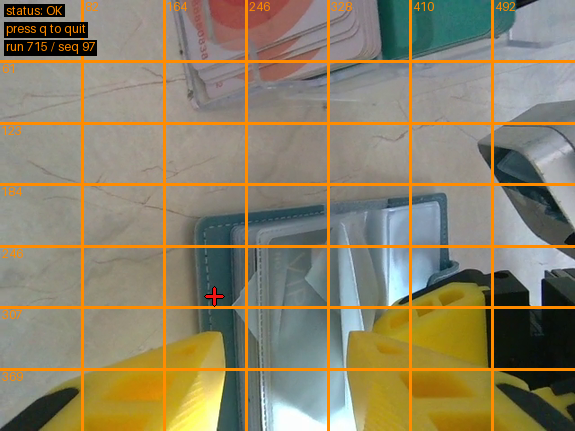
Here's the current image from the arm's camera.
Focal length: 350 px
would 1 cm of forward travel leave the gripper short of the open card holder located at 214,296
yes
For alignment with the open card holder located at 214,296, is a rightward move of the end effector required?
no
